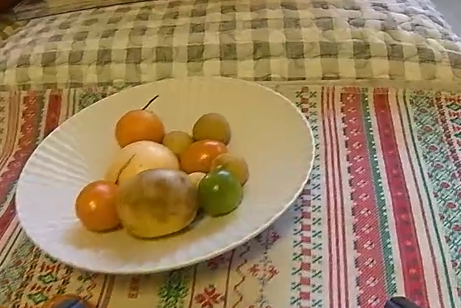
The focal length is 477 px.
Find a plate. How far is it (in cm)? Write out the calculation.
Position in the image: (277, 135)
Opposite edges: (16, 213), (313, 138)
Apparent span = √((313 − 16)² + (213 − 138)²) = 306 px
Physical span ≈ 21.0 cm
Distance from the camera = focal length × physical span / apparent span = 477 × 21.0 / 306 = 32.7 cm
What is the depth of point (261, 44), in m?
0.426
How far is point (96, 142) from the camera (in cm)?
37.6
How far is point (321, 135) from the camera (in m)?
0.388
